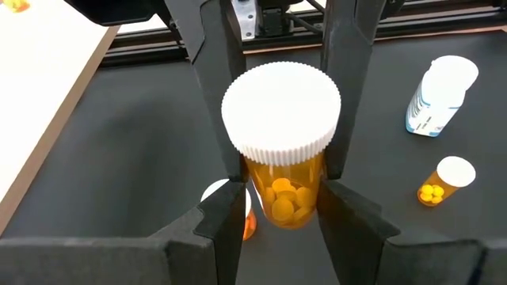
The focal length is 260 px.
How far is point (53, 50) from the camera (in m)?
0.259
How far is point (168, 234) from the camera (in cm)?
6.1
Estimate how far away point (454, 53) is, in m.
0.372
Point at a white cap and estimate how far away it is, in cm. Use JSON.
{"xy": [280, 103], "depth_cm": 5.9}
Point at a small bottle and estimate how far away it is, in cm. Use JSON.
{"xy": [453, 176], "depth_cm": 21.8}
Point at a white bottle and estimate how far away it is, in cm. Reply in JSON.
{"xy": [449, 77], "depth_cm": 25.1}
